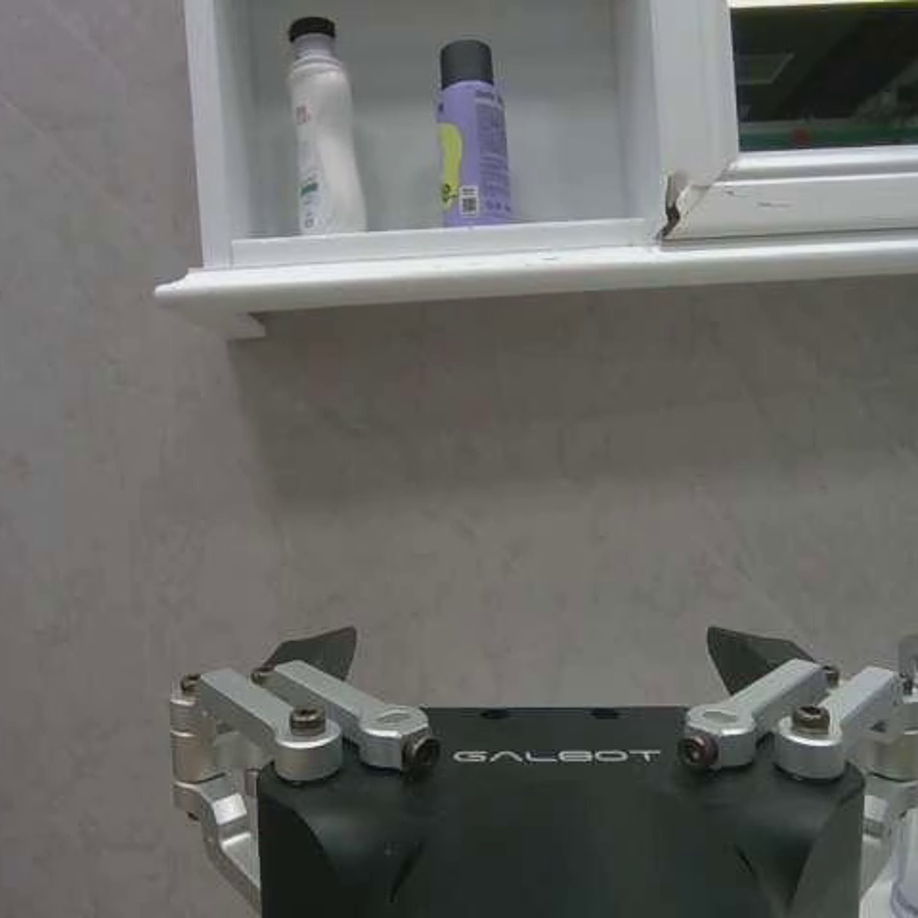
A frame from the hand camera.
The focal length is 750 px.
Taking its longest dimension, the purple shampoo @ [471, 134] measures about 5 in.
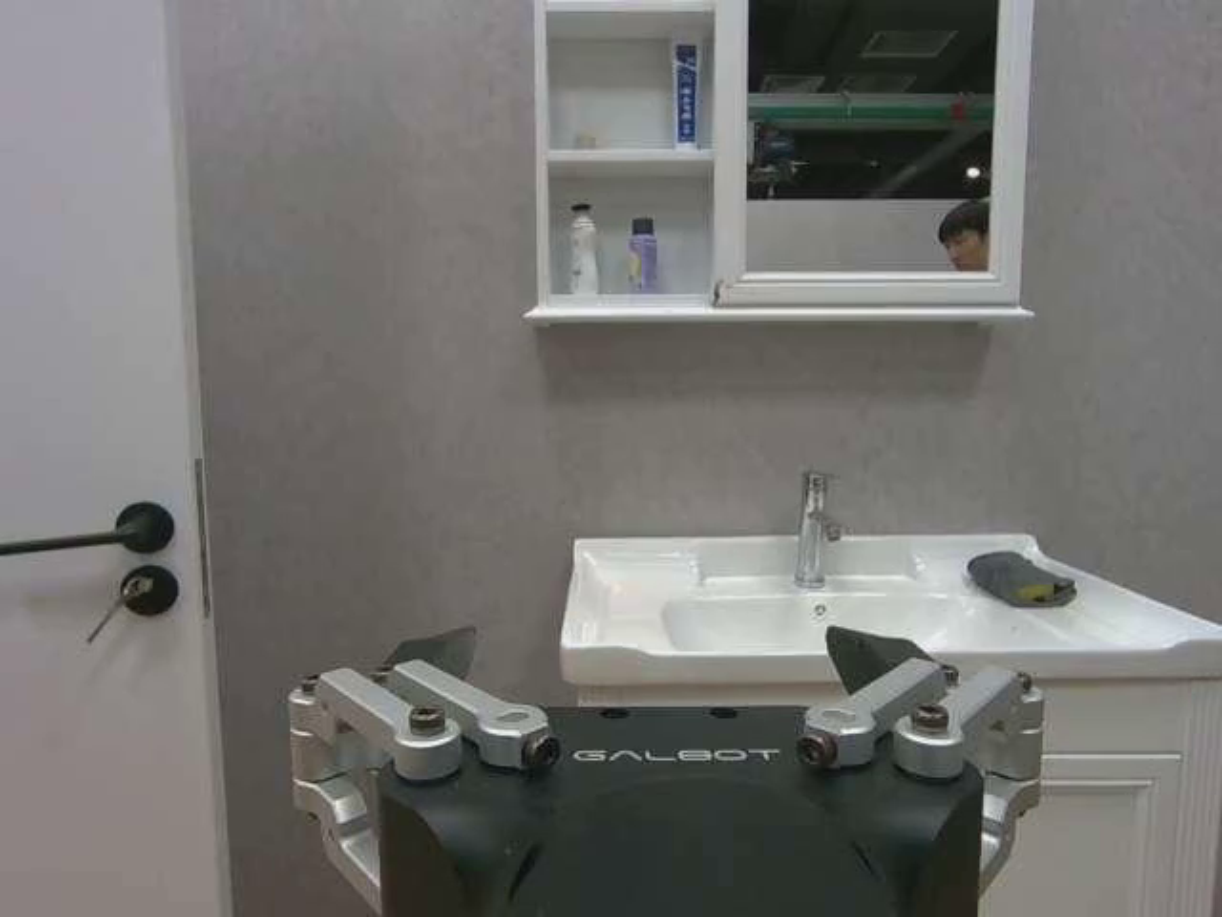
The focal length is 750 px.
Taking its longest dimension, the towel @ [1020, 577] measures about 6 in.
